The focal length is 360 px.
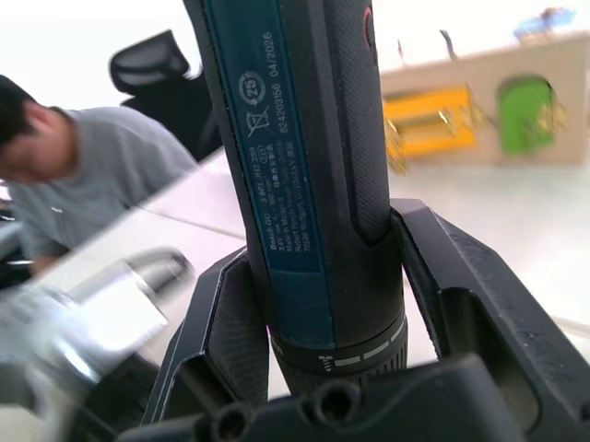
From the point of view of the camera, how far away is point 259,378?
0.077m

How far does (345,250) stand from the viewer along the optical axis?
7.1 cm

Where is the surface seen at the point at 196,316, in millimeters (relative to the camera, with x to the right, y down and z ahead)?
(-19, 18, 67)

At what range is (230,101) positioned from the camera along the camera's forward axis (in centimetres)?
6.4

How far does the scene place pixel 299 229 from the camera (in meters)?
0.069

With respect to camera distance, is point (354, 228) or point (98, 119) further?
point (98, 119)

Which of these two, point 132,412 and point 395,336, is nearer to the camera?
point 395,336

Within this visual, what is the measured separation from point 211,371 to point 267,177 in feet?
0.117

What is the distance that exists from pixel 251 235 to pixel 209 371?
27mm

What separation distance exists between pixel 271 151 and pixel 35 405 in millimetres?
151

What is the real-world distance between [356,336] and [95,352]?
0.109m

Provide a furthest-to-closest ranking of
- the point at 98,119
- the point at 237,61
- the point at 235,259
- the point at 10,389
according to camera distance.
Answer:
the point at 98,119, the point at 10,389, the point at 235,259, the point at 237,61

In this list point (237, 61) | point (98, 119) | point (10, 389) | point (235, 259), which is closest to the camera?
point (237, 61)

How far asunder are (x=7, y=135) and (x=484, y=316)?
3.173ft

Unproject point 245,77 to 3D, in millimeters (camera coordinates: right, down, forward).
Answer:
(-9, -24, 61)

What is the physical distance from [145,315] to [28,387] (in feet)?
0.160

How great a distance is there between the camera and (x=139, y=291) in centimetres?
14.6

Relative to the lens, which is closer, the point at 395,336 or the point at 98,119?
the point at 395,336

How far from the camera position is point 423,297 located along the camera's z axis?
62 mm

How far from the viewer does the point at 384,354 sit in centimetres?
8.6

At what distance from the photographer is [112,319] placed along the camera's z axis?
138 mm

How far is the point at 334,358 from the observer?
8.1 centimetres

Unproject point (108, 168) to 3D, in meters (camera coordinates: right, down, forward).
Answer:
(-0.470, -0.127, 0.883)
